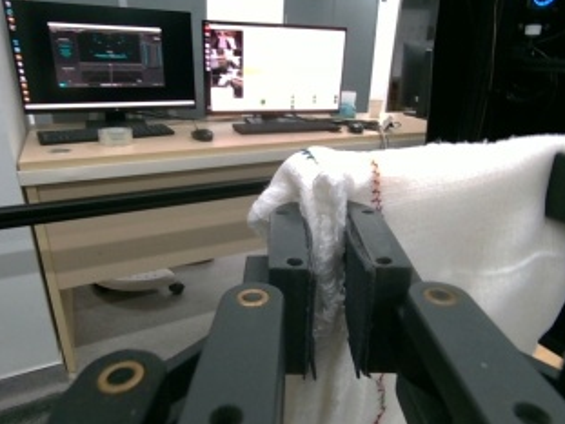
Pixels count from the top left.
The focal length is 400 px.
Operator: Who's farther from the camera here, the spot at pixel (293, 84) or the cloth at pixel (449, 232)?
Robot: the spot at pixel (293, 84)
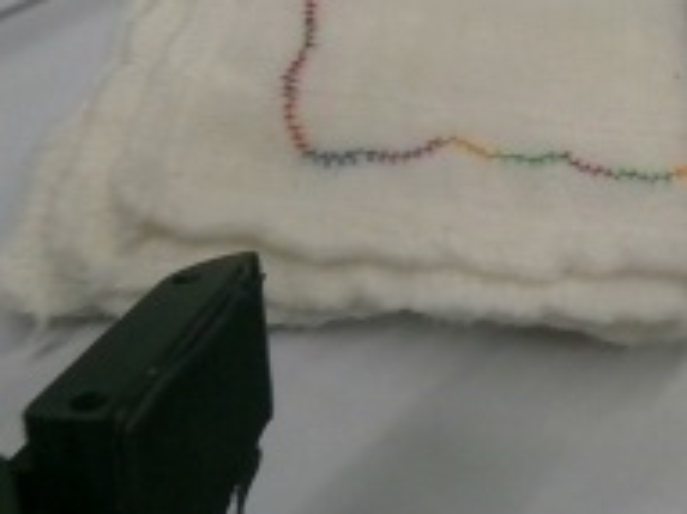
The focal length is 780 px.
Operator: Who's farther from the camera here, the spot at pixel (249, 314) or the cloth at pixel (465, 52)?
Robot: the cloth at pixel (465, 52)
